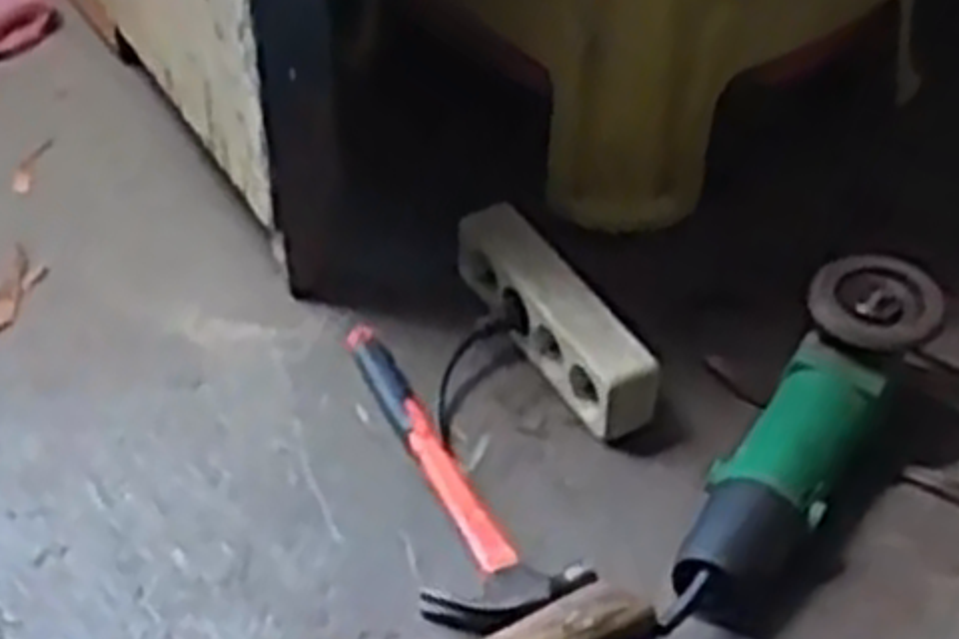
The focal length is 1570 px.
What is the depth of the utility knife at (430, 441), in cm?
100.0
